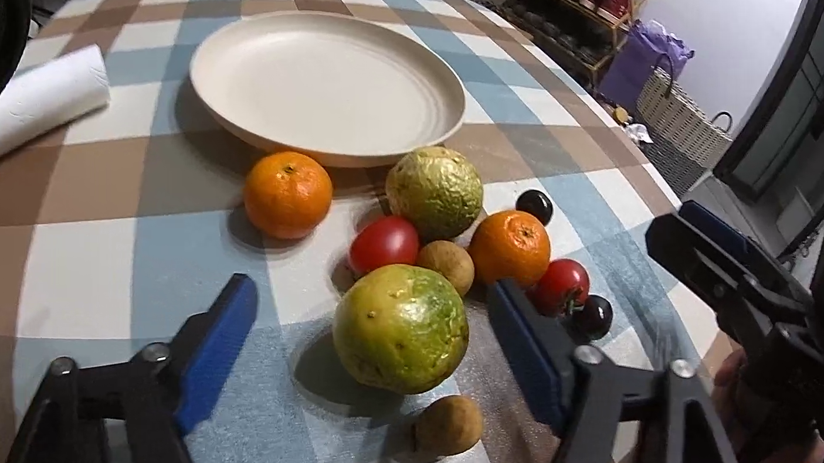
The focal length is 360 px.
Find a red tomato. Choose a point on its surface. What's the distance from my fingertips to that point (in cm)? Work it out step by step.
Where the fingertips would meet: at (371, 276), depth ≈ 13.1 cm
Red tomato: at (386, 242), depth ≈ 15.4 cm
Forward = object depth - fingertip depth = 15.4 - 13.1 = 2.3 cm
Right of the fingertips ≈ 0.6 cm
Down from the fingertips ≈ -0.9 cm
Total distance = sqrt(forward^2 + right^2 + down^2) = sqrt(2.3^2 + 0.6^2 + (-0.9)^2) = 2.5 cm
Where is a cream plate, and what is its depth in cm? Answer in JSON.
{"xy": [346, 91], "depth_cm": 26.6}
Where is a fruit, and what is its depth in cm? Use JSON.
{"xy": [399, 327], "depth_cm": 10.2}
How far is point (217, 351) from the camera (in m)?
0.078
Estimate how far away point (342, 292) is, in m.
0.158
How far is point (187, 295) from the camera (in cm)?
13.7
